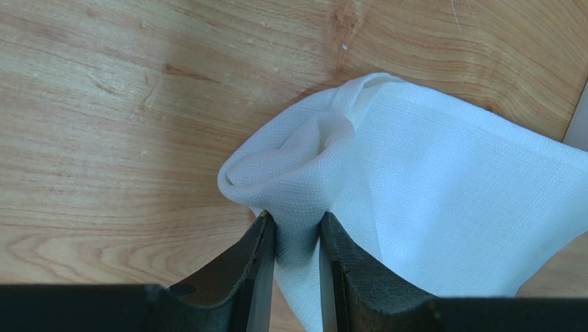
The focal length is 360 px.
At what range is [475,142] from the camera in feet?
0.588

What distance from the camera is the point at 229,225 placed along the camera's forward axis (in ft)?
0.535

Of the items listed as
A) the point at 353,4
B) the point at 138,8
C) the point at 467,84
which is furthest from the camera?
the point at 467,84

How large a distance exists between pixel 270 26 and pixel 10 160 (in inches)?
4.14

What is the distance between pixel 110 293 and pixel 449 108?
169mm

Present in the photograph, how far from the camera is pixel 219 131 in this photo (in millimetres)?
147

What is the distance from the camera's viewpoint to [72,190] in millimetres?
138

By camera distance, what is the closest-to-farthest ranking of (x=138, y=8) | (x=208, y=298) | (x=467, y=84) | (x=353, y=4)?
(x=208, y=298) < (x=138, y=8) < (x=353, y=4) < (x=467, y=84)

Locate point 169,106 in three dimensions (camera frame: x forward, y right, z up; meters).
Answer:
(0.138, -0.047, 0.023)

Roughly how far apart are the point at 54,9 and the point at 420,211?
17.5 cm

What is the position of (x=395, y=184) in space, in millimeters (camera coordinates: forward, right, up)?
(177, 50, -9)

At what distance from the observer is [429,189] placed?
18.3 centimetres

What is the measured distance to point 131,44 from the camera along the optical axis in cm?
12.7

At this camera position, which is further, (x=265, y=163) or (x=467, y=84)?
(x=467, y=84)

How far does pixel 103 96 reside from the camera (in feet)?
0.428

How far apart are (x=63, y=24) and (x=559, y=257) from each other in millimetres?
311

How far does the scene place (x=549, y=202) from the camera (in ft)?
0.638

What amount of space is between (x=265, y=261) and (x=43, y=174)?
9.2cm

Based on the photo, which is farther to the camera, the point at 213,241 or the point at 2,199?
the point at 213,241

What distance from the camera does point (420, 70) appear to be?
16.4cm

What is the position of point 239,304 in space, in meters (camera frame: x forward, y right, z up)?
(0.067, -0.010, -0.026)

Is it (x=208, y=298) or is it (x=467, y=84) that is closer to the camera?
(x=208, y=298)

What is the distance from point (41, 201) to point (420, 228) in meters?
0.172
